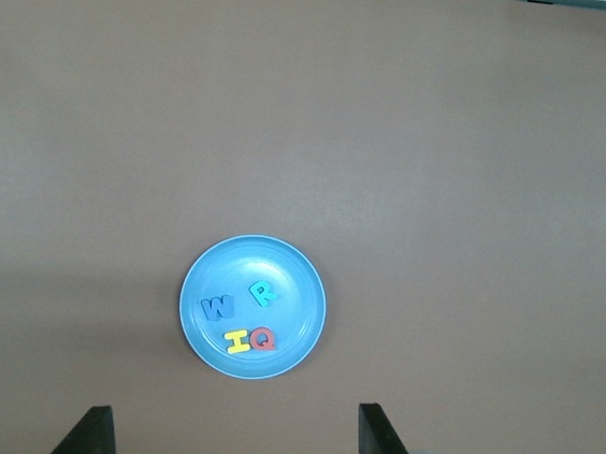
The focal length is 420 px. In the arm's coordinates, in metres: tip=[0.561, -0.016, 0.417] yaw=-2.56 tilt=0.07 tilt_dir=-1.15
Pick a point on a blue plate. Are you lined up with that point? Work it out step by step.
Blue plate: pixel (254, 301)
Where the gripper would land: (250, 288)
Gap right in the picture ≈ 0.004 m
Gap up in the picture ≈ -0.017 m
Picture right, in the arm's axes = (cos(yaw), sin(yaw)) = (cos(-2.56), sin(-2.56)) = (-0.836, -0.549)
Picture up, in the arm's axes = (-sin(yaw), cos(yaw)) = (0.549, -0.836)
Move = gap right · picture right + gap up · picture up = 0.004 · (-0.836, -0.549) + (-0.017) · (0.549, -0.836) = (-0.013, 0.012) m
Goal = tip + move = (0.561, -0.016) + (-0.013, 0.012) = (0.548, -0.004) m
Length of the move = √((-0.013)² + 0.012²) = 0.018 m
Lined up (within 0.02 m)? 0.018 < 0.02, so yes
